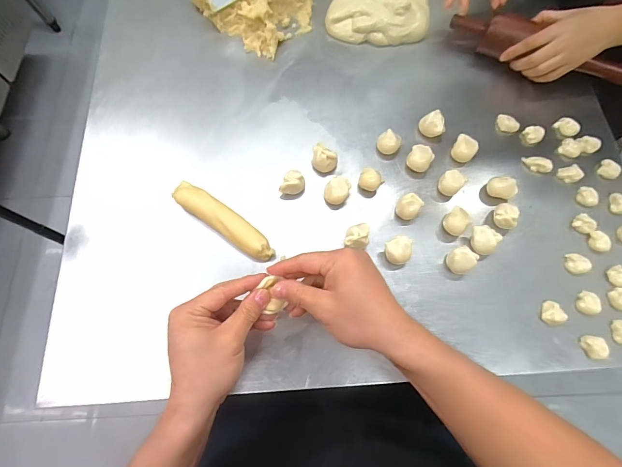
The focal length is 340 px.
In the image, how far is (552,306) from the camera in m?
0.427

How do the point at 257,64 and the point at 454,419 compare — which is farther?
the point at 257,64

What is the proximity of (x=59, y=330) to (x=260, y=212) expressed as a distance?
0.935ft

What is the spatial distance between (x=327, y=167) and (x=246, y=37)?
0.277 metres

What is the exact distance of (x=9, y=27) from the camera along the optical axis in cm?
127.7

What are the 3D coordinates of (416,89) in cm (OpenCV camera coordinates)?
(16.7, -22.9, 54.3)

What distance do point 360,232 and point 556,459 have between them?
0.907 ft

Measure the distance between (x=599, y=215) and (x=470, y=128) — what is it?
216mm

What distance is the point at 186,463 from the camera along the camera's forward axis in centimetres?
30.7

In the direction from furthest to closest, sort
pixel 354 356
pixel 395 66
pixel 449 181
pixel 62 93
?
pixel 62 93 > pixel 395 66 > pixel 449 181 > pixel 354 356

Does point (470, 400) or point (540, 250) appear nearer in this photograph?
point (470, 400)

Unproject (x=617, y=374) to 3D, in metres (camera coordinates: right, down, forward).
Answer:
(1.171, 0.538, 1.302)

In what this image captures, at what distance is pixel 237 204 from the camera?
17.97 inches

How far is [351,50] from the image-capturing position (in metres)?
0.572

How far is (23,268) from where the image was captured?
118.8 centimetres

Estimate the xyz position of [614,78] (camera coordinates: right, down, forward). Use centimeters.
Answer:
(46.8, -23.9, 52.5)

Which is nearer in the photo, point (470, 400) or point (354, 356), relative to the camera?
point (470, 400)

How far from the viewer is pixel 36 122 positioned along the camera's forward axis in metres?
1.331

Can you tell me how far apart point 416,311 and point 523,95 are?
16.60 inches

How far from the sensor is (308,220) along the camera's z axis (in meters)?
0.475

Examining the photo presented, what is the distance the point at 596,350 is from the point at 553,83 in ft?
1.353

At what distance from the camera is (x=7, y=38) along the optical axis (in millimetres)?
1272

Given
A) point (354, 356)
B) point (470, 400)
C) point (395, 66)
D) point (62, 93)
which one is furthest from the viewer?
point (62, 93)
